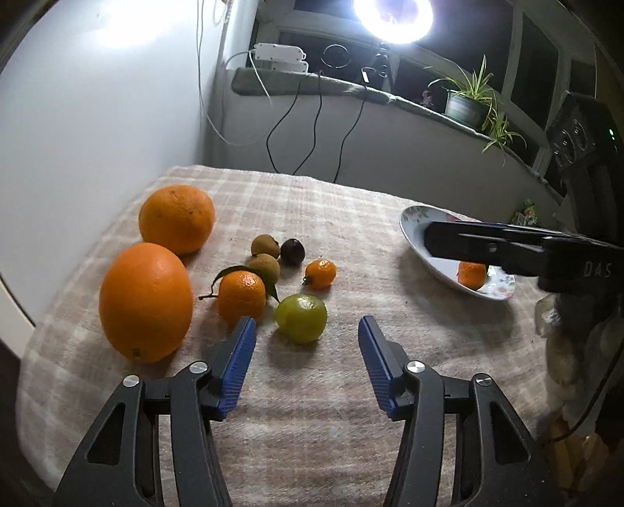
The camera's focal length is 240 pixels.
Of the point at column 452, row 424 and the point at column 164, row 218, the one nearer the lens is the point at column 452, row 424.
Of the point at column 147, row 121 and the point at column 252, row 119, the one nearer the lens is the point at column 147, row 121.
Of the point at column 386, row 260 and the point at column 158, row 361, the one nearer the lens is the point at column 158, row 361.
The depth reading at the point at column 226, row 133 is 0.567 m.
